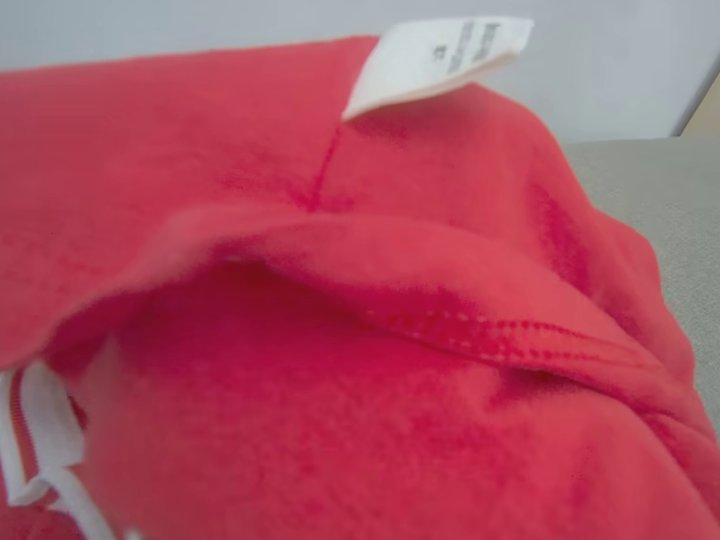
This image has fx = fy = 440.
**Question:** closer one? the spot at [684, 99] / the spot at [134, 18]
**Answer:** spot at [134, 18]

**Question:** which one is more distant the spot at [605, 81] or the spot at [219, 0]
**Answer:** spot at [605, 81]

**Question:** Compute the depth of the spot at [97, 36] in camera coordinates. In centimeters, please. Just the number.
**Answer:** 39.6

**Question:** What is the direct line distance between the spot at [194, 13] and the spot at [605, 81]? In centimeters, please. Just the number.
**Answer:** 54.8

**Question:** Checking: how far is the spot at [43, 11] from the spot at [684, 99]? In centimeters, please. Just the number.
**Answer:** 89.9

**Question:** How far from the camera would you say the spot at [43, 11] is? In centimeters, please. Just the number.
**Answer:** 37.2

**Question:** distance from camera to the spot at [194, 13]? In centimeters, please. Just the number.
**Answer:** 41.7

